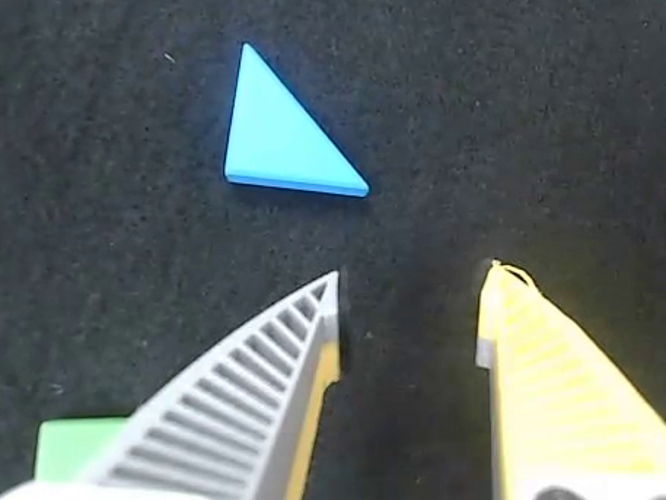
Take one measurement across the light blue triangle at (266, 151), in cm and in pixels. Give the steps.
Actual span ≈ 2.5 cm
Endpoints: (230, 182), (309, 115)
Apparent span = √((309 − 230)² + (182 − 115)²) = 104 px
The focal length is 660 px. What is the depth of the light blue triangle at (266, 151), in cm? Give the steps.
Distance = focal length × actual span ÷ apparent span = 660 × 2.5 ÷ 104 = 15.9 cm
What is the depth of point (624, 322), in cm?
16.7
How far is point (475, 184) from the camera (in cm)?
17.0
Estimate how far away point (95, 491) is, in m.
0.07
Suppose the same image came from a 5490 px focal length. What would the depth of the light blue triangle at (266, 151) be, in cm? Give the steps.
Distance = focal length × actual span ÷ apparent span = 5490 × 2.5 ÷ 104 = 132.0 cm
